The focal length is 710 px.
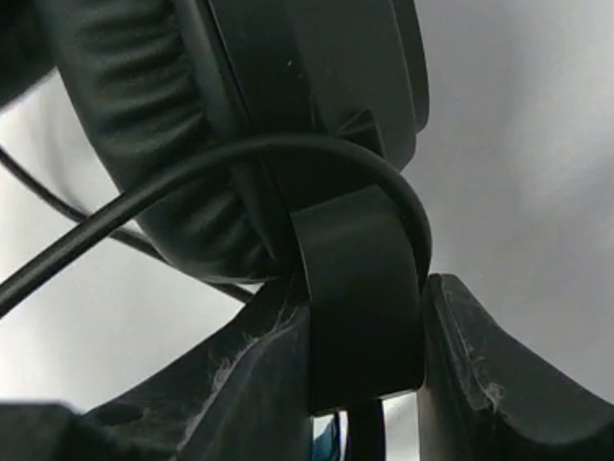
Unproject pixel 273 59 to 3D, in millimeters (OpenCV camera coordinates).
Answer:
(-5, -26, 107)

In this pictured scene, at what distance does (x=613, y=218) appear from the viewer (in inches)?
6.76

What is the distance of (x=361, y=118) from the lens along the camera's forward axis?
0.115m

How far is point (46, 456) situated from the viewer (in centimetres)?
3.8

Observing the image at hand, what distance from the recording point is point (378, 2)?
114 millimetres

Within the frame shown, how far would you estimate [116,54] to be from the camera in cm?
11.0

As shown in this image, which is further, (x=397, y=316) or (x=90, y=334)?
(x=90, y=334)

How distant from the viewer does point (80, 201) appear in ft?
0.803

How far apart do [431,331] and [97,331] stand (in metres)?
0.158

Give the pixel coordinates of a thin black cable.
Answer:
(103, 224)

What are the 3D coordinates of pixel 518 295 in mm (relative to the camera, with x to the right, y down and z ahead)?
(56, 17, 182)

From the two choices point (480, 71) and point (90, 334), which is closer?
point (480, 71)

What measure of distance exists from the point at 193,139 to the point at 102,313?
0.142 m

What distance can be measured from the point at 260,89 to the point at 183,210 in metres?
0.025

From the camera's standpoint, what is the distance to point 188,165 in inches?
4.39

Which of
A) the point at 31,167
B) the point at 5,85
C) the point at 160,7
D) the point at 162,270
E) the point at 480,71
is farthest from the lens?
the point at 31,167

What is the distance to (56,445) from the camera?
38 mm

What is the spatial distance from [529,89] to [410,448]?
0.336 ft

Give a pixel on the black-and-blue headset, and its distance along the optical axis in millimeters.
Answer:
(235, 4), 104 millimeters
